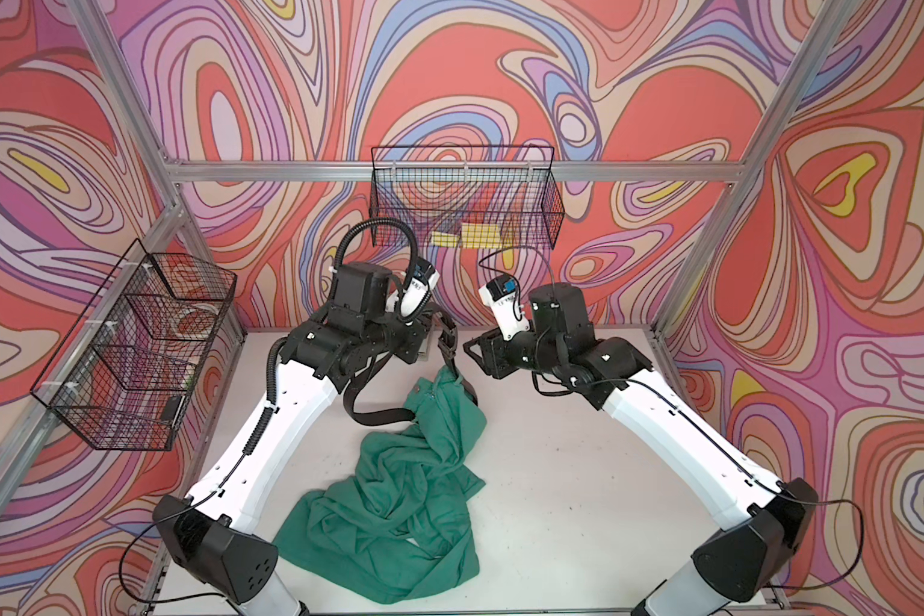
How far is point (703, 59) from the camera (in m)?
0.791
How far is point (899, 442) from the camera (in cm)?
63.3
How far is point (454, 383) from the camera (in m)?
0.871
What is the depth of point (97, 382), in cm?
69.9
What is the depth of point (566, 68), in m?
0.806
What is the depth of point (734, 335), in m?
0.974
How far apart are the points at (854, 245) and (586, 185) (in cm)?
47.7
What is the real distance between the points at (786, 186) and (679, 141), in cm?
21.6
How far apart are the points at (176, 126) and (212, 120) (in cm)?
7.3
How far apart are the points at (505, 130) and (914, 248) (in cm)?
66.5
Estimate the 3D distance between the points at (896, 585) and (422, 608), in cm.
71.2
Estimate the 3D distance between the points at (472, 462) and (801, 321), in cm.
66.3
